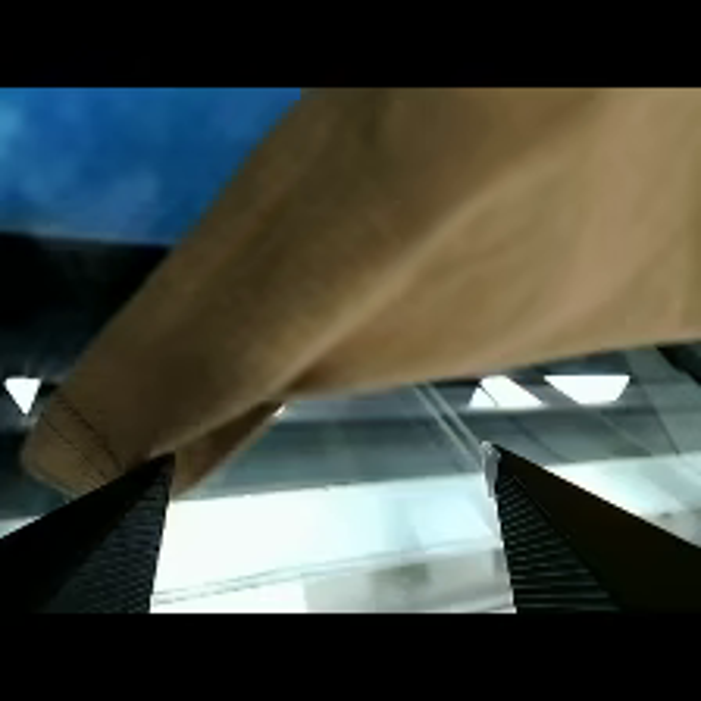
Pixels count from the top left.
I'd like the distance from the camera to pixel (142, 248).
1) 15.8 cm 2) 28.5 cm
1)
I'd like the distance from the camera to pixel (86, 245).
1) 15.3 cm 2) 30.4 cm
1)
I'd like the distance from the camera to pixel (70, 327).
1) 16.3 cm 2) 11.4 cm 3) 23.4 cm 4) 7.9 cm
1)
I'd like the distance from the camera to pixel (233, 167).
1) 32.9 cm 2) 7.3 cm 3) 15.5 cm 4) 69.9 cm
3)
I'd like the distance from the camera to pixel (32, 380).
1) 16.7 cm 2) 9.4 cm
1)
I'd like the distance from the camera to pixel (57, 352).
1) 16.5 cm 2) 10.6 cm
1)
